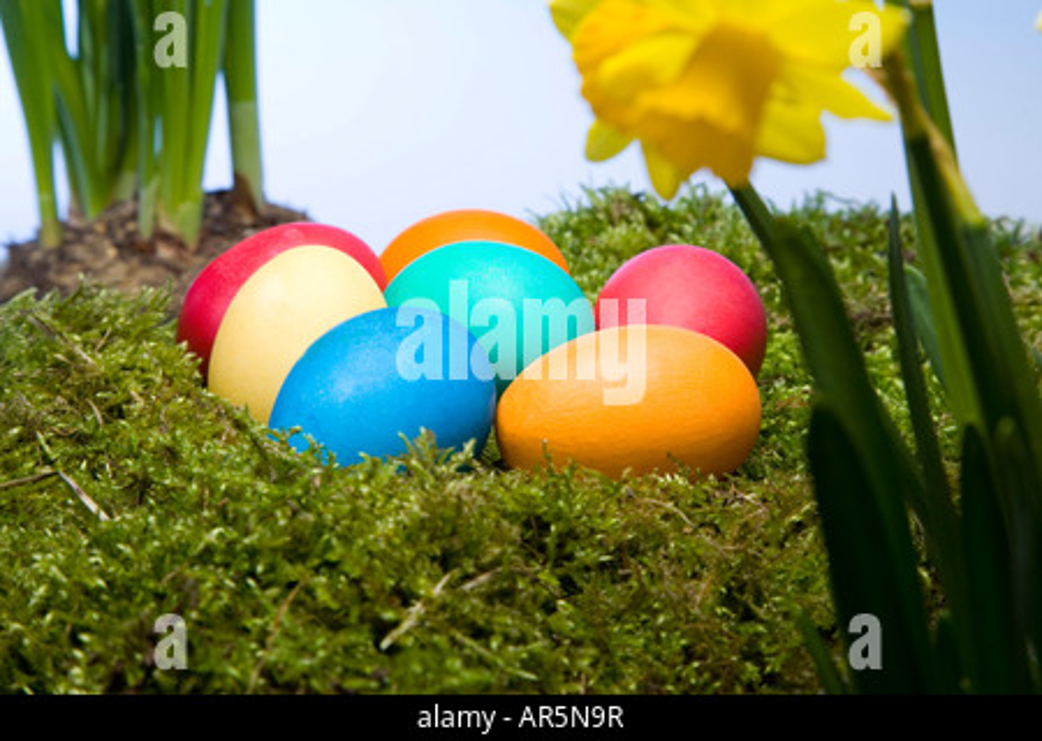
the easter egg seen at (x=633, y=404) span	5.7 cm
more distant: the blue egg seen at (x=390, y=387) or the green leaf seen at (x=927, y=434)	the blue egg
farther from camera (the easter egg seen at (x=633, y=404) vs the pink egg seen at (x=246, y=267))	the pink egg
